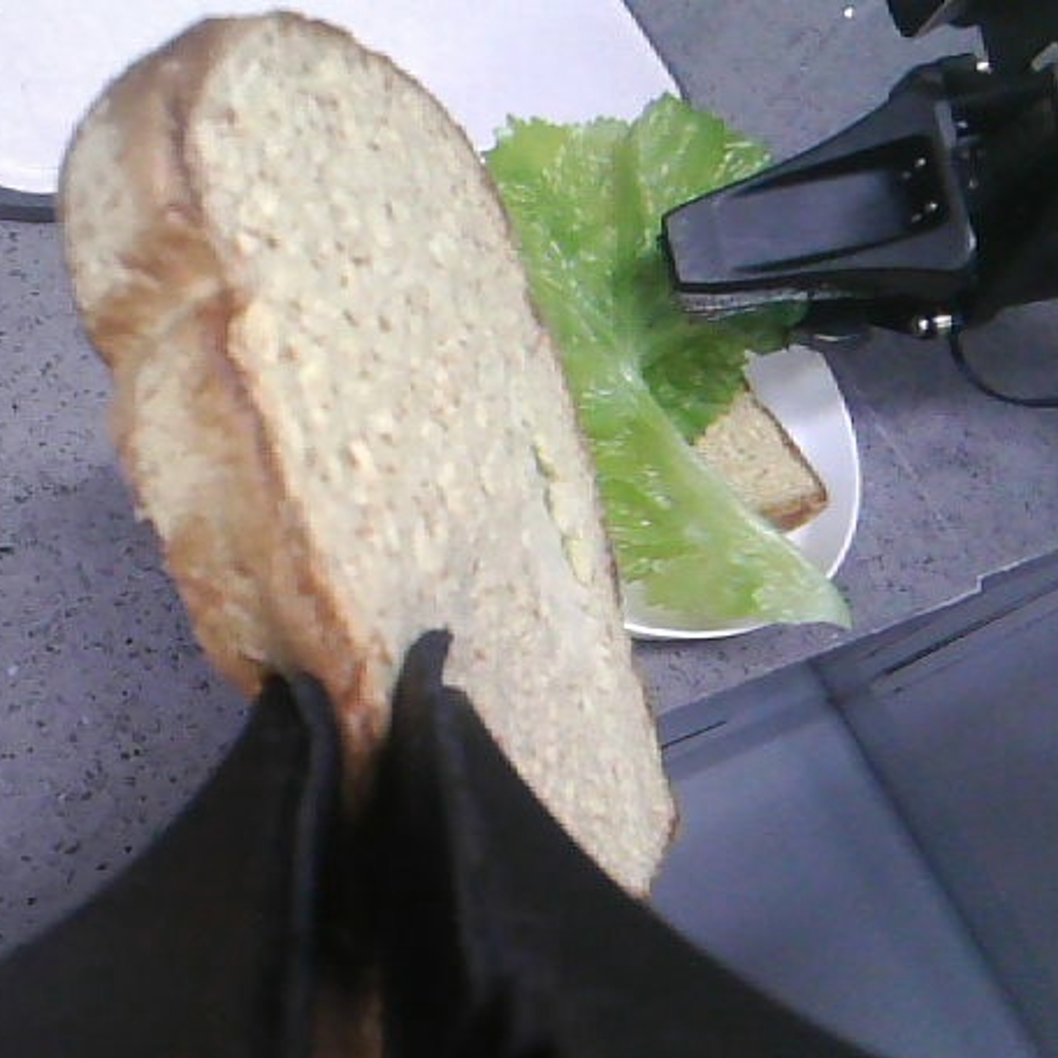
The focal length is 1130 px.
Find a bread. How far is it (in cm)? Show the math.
Location: (748, 446)
Endpoints: (720, 418), (810, 518)
Size in the image = sqrt((810 - 720)^2 + (518 - 418)^2) = 135 px
Actual size ≈ 4.4 cm
Depth = focal length * actual size / size in the image = 1130 * 4.4 / 135 = 36.8 cm
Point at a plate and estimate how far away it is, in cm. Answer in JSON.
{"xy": [794, 381], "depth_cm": 40.5}
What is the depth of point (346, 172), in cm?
14.1
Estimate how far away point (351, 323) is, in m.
0.132
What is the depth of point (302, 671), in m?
0.116
